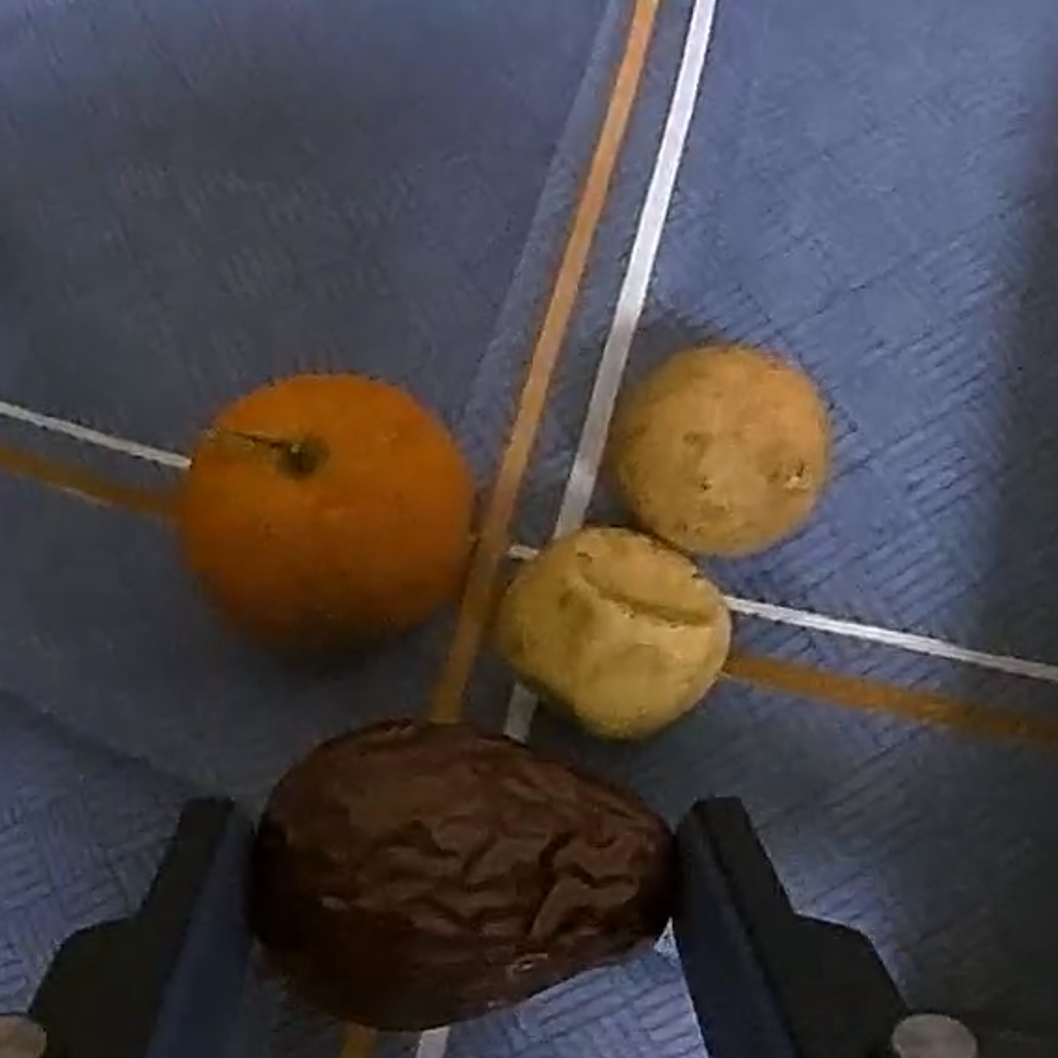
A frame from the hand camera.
Prompt: What's the minimum gripper opening that fits around the orange tangerine?
Response: 36 mm.

Prompt: Estimate the camera's range to the blue checked cloth.
Response: 198 mm.

